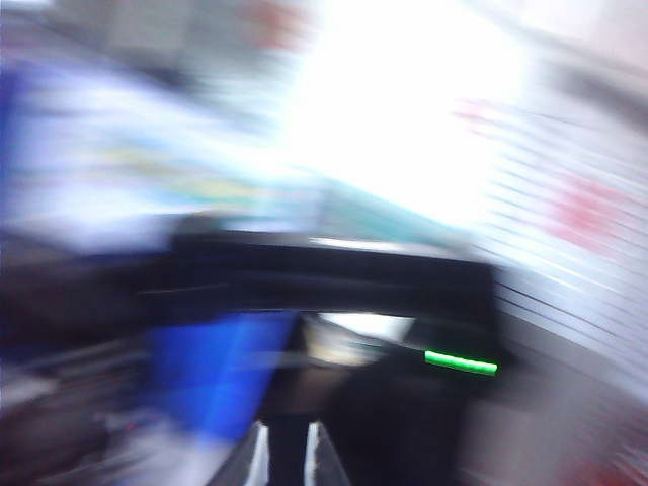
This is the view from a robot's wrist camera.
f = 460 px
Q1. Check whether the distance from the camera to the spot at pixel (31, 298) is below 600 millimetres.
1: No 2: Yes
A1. 2

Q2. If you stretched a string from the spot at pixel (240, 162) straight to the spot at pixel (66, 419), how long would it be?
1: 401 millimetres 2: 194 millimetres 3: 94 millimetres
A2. 1

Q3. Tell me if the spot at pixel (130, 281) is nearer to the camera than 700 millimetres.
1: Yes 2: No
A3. 1

